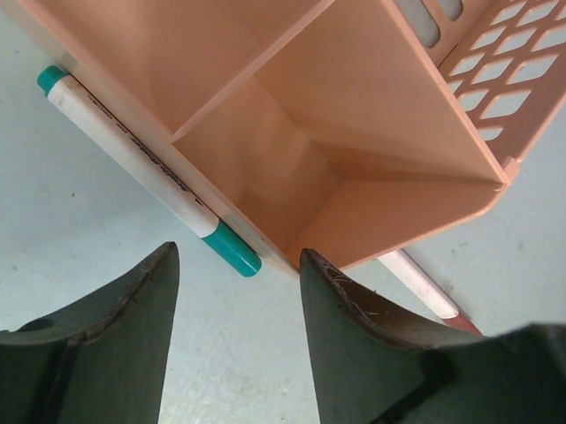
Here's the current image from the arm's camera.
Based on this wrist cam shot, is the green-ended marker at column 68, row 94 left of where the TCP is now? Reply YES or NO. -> YES
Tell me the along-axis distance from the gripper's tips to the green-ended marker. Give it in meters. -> 0.05 metres
